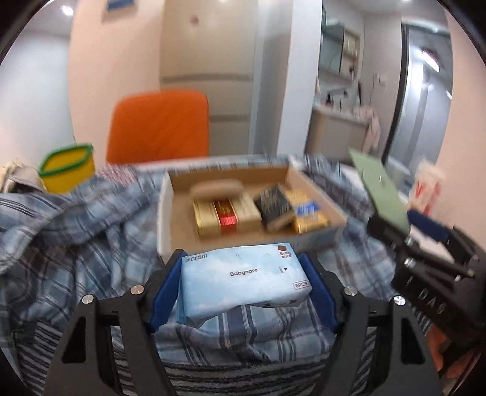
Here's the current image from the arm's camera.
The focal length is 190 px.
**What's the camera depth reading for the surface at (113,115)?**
The surface at (113,115) is at a depth of 45.6 cm.

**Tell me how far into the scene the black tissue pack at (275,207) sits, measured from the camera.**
Looking through the camera, the black tissue pack at (275,207) is about 27.0 cm away.

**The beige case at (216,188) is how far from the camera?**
The estimated depth of the beige case at (216,188) from the camera is 26.4 cm.

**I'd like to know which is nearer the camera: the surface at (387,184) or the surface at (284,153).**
Of the surface at (284,153) and the surface at (387,184), the one nearer the lens is the surface at (387,184).

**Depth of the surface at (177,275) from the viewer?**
The surface at (177,275) lies at roughly 9.5 cm from the camera.

